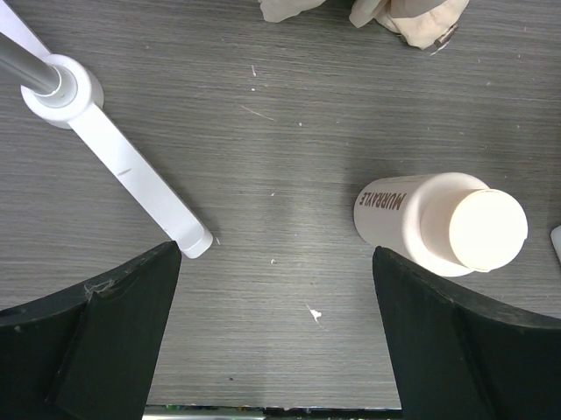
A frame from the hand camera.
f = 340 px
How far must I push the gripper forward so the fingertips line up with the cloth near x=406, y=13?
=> 20.4 centimeters
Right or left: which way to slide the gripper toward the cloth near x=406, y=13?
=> right
